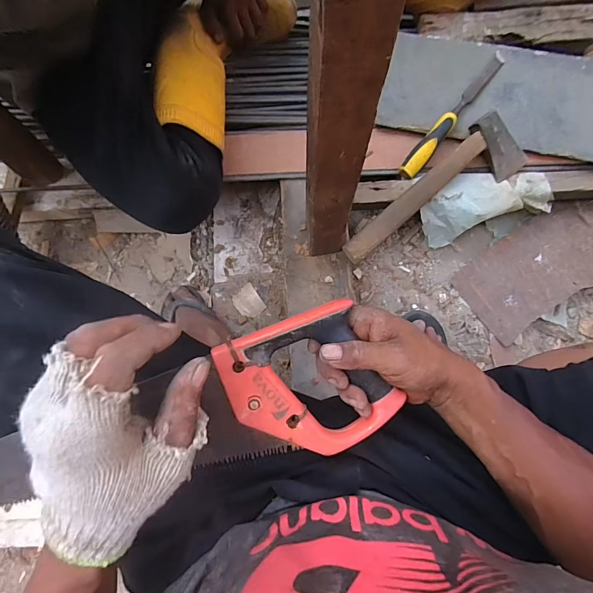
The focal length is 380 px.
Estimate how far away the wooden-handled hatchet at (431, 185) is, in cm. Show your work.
Endpoints: (343, 250), (512, 136)
Physical size: about 33.7 cm
Apparent size = sqrt((512 - 343)^2 + (250 - 136)^2) = 204 px
Distance from the camera = focal length * physical size / apparent size = 380 * 33.7 / 204 = 62.8 cm
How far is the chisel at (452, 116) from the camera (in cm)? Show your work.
Endpoints: (499, 53), (402, 179)
Physical size: about 26.4 cm
Apparent size = sqrt((499 - 402)^2 + (179 - 53)^2) = 159 px
Distance from the camera = focal length * physical size / apparent size = 380 * 26.4 / 159 = 63.1 cm
